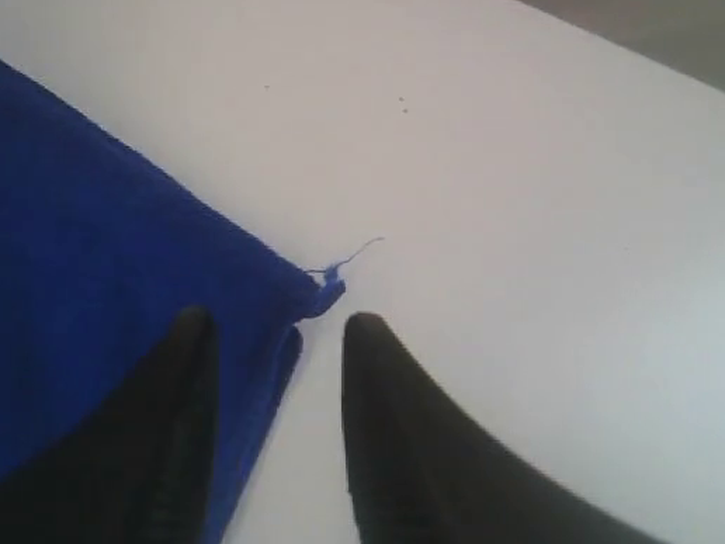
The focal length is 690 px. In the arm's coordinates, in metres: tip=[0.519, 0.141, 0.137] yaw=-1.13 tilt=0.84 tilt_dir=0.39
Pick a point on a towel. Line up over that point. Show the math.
Towel: pixel (2, 196)
Where the gripper would land: (242, 452)
Gap right in the image ≈ -0.098 m
Gap up in the image ≈ 0.092 m
Image right, in the arm's axes = (cos(yaw), sin(yaw)) = (cos(-1.13), sin(-1.13)) = (0.427, -0.904)
Image up, in the arm's axes = (-sin(yaw), cos(yaw)) = (0.904, 0.427)
Move = gap right × image right + gap up × image up = -0.098 × (0.427, -0.904) + 0.092 × (0.904, 0.427) = (0.041, 0.128) m
New position = tip + move = (0.519, 0.141) + (0.041, 0.128) = (0.560, 0.269) m
Length of the move = √(0.041² + 0.128²) = 0.134 m
Already lined up (within 0.02 m)? 0.134 ≥ 0.02, so no
